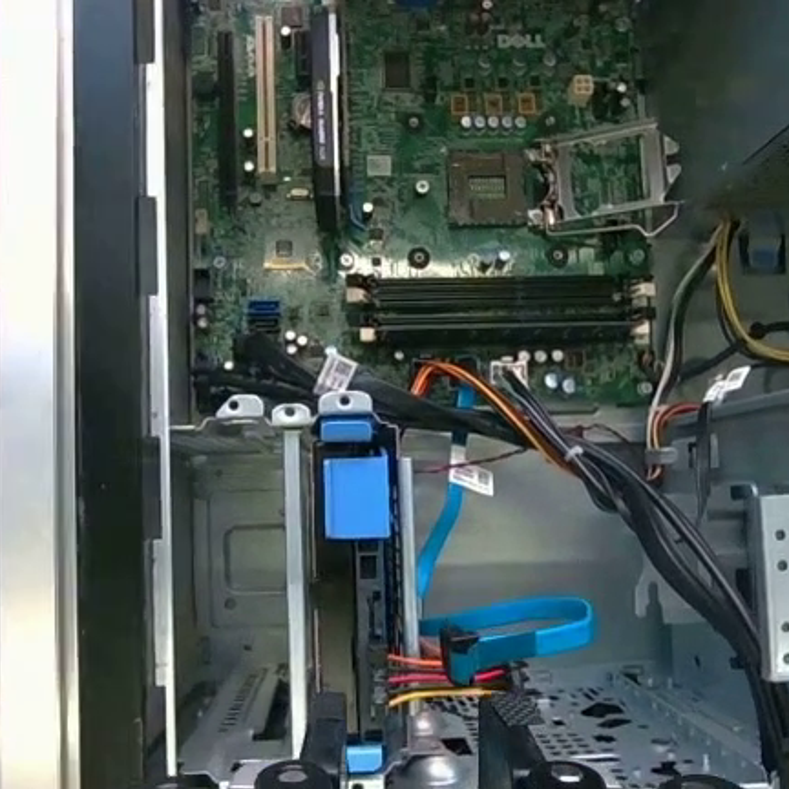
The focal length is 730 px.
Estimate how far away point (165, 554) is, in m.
0.22
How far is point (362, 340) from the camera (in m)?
0.36
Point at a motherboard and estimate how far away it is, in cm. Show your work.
Position in the image: (433, 178)
Edges: (194, 205), (667, 205)
Span in the image = 667 - 194 = 473 px
Real span ~ 24.5 cm
Depth = focal length * real span / span in the image = 730 * 24.5 / 473 = 37.8 cm
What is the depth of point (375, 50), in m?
0.39
